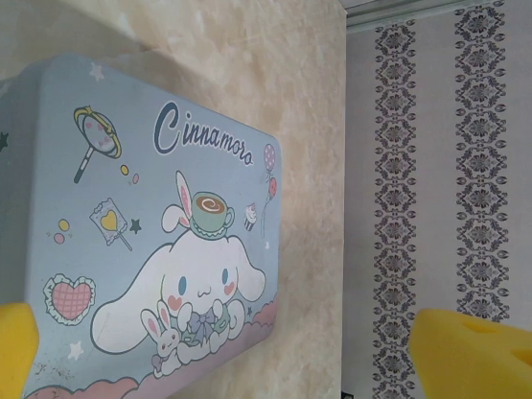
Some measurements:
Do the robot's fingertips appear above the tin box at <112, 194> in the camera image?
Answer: No.
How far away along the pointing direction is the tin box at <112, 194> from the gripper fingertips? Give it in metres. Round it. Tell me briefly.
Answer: Around 0.05 metres forward.
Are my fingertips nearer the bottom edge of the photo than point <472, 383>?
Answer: No.
